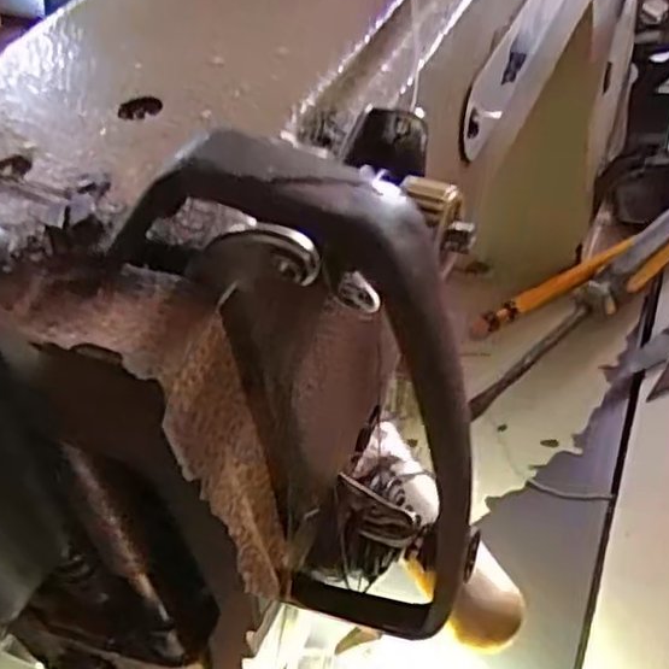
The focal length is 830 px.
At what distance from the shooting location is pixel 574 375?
37.1 centimetres

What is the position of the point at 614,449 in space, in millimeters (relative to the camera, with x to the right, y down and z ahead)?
(116, 48, 340)

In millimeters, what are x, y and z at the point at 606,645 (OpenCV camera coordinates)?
(94, 107, 282)

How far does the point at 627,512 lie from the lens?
317 mm

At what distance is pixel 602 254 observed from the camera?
0.407 m

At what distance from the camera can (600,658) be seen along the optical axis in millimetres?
279

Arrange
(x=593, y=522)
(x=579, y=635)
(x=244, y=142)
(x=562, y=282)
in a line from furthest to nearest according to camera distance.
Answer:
(x=562, y=282)
(x=593, y=522)
(x=579, y=635)
(x=244, y=142)

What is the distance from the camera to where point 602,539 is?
312 mm

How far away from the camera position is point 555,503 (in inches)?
12.83

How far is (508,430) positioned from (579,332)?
0.224 ft

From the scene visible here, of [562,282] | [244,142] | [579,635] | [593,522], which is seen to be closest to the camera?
[244,142]

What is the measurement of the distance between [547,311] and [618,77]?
0.118 meters

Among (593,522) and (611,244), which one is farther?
(611,244)

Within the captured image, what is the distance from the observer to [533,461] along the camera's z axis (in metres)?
0.340

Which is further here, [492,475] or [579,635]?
[492,475]

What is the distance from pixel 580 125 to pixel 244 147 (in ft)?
1.106

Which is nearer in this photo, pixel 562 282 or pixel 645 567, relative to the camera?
pixel 645 567

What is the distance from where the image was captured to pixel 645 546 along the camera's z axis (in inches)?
12.12

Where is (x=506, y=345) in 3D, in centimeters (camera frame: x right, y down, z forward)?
(8.2, 0.5, 39.1)

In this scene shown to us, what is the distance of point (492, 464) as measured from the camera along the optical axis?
34.0cm

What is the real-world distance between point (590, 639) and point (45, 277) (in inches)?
9.71

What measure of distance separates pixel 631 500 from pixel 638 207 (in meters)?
0.198

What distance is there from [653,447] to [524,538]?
6.9cm
